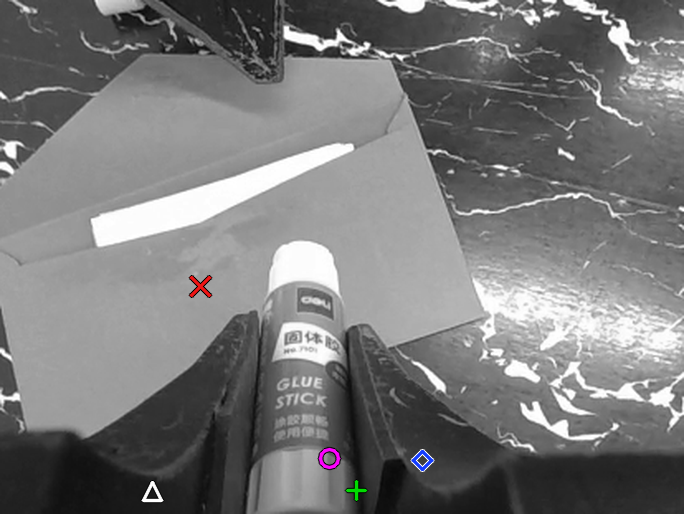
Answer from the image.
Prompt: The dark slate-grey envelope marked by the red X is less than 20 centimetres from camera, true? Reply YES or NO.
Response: NO

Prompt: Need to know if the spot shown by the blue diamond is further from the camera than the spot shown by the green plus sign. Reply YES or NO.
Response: NO

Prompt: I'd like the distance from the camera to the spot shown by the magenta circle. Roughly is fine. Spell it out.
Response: ten centimetres

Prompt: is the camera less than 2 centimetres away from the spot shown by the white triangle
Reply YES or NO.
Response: NO

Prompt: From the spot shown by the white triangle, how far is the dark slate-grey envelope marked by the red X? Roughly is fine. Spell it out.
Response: twenty-six centimetres

